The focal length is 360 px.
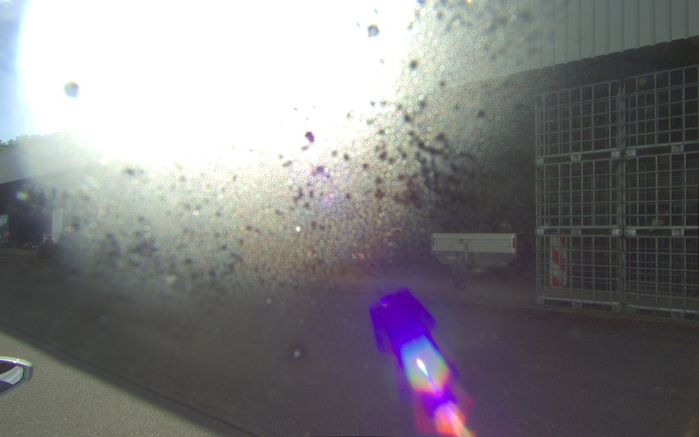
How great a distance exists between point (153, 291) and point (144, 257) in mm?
3960

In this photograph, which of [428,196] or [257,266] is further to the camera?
[428,196]

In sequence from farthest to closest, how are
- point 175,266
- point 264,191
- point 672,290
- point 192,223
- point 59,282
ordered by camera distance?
point 264,191 → point 192,223 → point 175,266 → point 59,282 → point 672,290

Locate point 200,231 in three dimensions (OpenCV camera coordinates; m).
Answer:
(-8.19, 0.33, 19.49)

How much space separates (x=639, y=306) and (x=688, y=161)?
2.37m

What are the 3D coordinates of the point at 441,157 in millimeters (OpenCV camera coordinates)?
(4464, -3178, 17542)

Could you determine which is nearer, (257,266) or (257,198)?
(257,266)

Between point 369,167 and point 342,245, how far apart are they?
1135cm

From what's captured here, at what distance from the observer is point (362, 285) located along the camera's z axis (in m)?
8.10

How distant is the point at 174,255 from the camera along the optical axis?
14.7 m

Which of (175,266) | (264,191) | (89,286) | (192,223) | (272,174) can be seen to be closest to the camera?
(89,286)

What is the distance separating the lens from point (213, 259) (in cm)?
996

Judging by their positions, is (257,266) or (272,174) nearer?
(257,266)

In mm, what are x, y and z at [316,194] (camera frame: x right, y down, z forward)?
(-1051, -924, 11122)

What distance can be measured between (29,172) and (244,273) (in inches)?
664

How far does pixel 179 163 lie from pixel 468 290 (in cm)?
1942

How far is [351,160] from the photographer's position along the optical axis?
61.9ft

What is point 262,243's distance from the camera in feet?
37.3

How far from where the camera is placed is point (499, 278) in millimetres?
9127

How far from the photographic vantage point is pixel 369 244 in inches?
376

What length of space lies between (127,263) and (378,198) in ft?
31.7

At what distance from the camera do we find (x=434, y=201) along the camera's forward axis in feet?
64.8

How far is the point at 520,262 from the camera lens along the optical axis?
881cm
